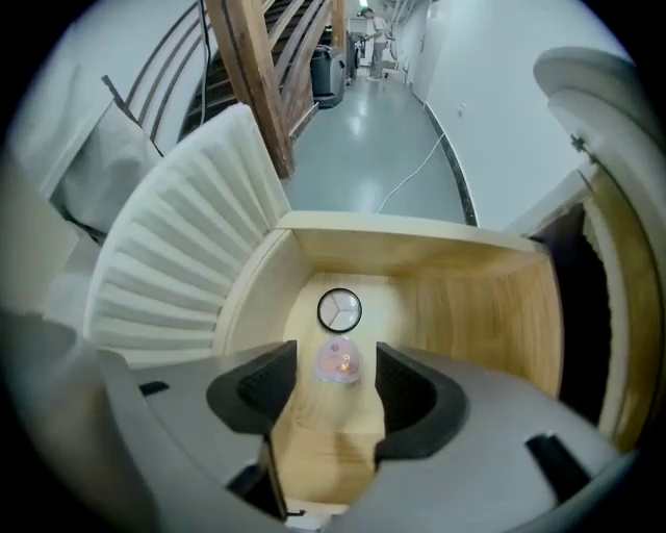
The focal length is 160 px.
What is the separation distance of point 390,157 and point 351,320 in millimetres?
1329

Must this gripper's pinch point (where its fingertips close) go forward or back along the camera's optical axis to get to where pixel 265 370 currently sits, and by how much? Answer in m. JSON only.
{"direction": "back", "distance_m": 0.045}

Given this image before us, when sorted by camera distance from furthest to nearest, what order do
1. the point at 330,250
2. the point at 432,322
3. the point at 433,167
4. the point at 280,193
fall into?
the point at 433,167 → the point at 432,322 → the point at 330,250 → the point at 280,193

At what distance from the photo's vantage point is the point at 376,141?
1.133 metres

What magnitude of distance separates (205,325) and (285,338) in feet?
0.373

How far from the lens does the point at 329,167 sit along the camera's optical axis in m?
1.011

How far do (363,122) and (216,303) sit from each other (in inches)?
75.68

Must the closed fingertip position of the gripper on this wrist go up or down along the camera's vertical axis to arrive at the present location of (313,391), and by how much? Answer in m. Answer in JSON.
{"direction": "down", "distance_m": 0.093}

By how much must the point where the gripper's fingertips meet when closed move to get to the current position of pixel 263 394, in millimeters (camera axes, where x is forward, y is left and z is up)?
(-49, 27, -6)

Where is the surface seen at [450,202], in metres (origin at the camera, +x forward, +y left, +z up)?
(0.913, -0.782, 0.445)

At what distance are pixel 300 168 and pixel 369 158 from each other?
1.723 ft

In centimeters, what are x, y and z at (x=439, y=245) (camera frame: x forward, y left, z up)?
(11.1, -8.0, 1.7)

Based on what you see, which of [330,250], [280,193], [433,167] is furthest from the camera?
[433,167]

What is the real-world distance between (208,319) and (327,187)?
101.9 centimetres

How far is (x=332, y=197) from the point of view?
3.022 ft

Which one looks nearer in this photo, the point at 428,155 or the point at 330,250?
the point at 330,250

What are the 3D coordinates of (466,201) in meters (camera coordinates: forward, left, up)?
(0.840, -0.870, 0.439)

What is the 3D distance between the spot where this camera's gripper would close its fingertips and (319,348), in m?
0.078

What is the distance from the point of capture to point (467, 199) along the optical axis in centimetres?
82.8

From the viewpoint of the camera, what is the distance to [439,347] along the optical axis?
6.27 inches

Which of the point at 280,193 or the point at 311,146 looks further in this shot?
the point at 311,146

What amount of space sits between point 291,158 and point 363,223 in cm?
111.5

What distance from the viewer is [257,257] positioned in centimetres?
10.3

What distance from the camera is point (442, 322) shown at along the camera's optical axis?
0.552 ft

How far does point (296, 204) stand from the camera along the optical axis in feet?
2.974

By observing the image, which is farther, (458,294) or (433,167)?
(433,167)

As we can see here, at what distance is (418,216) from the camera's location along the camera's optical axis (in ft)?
2.878
